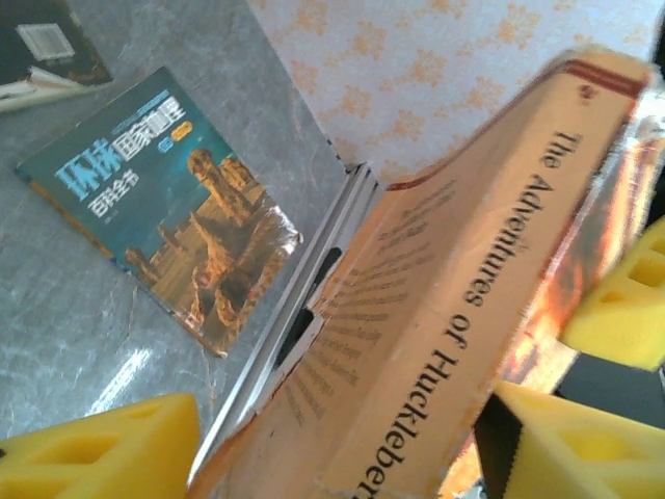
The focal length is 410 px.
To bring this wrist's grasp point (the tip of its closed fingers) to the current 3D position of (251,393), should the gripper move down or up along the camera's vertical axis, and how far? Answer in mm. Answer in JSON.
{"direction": "down", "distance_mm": 107}

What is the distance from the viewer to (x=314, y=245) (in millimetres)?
547

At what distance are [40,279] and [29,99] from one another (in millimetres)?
129

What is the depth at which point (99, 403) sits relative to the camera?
28.8 cm

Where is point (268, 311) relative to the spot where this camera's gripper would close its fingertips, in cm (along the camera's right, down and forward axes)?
(-6.6, 3.2, 35.6)

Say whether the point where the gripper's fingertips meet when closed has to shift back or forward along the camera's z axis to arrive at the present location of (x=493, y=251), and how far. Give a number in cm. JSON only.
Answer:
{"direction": "back", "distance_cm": 2.0}

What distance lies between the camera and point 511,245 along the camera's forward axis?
75 mm

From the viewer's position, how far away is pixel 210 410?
1.191ft

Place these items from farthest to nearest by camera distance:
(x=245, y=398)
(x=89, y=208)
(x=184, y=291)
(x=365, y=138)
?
(x=365, y=138) > (x=245, y=398) > (x=184, y=291) > (x=89, y=208)

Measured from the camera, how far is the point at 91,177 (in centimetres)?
30.6

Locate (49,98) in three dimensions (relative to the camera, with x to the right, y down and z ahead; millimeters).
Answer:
(-206, -113, 300)

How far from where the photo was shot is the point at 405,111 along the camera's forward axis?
64.3 cm

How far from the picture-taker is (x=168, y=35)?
40.8 cm

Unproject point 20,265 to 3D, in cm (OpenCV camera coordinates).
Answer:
(-20.1, 1.0, 26.5)

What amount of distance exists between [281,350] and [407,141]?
41.0 centimetres

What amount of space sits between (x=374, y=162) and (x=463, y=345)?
673 millimetres

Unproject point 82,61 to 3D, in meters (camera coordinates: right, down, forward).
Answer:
(-0.193, -0.149, 0.319)

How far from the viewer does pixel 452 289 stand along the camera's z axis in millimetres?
74

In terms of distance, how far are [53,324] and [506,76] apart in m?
0.597

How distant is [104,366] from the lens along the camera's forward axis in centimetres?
29.6

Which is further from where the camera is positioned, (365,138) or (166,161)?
(365,138)

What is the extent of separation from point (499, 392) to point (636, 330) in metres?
0.078

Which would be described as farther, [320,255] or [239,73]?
[320,255]

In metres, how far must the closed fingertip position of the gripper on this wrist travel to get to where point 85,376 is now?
0.262

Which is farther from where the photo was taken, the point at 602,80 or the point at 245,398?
the point at 245,398

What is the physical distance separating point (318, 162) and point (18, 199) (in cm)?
39.0

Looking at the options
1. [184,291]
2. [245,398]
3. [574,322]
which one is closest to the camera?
[574,322]
